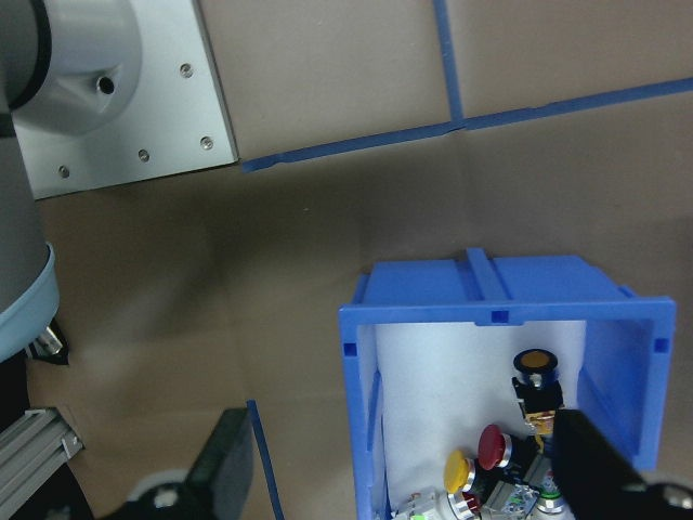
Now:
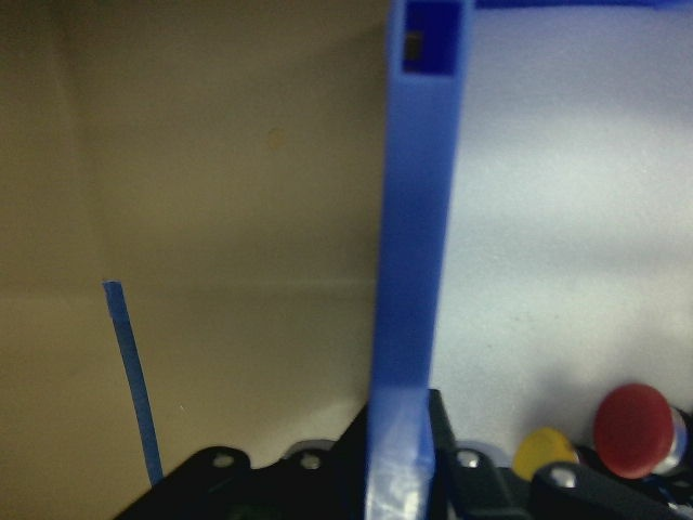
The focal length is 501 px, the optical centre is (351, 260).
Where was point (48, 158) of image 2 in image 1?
[219, 344]
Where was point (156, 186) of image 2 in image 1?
[271, 352]
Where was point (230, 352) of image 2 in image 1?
[311, 430]
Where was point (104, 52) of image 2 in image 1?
[245, 297]
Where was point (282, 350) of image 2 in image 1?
[338, 427]
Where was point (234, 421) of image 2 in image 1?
[316, 468]
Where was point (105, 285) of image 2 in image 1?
[247, 402]
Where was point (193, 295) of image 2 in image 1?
[291, 402]
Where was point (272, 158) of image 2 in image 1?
[325, 336]
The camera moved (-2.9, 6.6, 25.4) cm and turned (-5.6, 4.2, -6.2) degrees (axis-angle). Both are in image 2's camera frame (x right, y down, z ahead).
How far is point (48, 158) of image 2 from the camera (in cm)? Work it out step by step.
In image 1: (219, 344)
Lens distortion: small
Corrected for the turn = (219, 344) rotated by (5.6, -4.2, 6.2) degrees = (175, 279)
Shift in x = 175 − 48 = 127 px
Pixels from centre = 175 − 351 = -176 px
Depth = (focal length × move right − pixels from centre × move ahead) / shift = (501 × (-2.9) − (-176) × 25.4) / 127 = (-1452.9 − (-4470.4)) / 127 = 3017.5 / 127 = 23.8 cm
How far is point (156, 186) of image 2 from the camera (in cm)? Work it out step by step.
In image 1: (271, 352)
Lens distortion: small
Corrected for the turn = (271, 352) rotated by (5.6, -4.2, 6.2) degrees = (227, 292)
Shift in y = 292 − 186 = 106 px
Pixels from centre = 292 − 260 = 32 px
Depth = (focal length × move down − pixels from centre × move ahead) / shift = (501 × 6.6 − 32 × 25.4) / 106 = (3306.6 − 812.8) / 106 = 2493.8 / 106 = 23.5 cm
